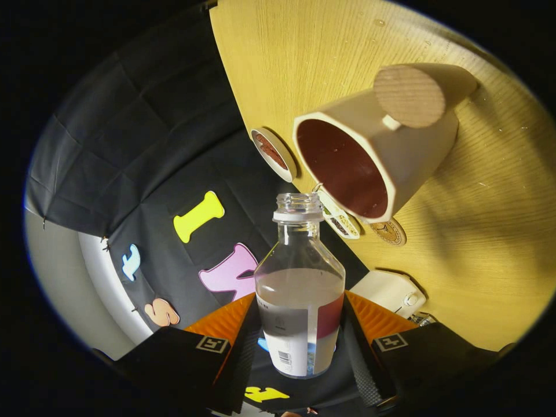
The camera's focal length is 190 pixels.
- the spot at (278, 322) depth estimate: 99 mm
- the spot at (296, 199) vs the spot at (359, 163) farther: the spot at (359, 163)
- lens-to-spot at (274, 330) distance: 102 mm
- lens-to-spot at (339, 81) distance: 164 mm
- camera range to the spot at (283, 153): 473 mm
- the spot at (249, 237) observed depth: 792 mm
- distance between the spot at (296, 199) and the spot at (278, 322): 89 mm
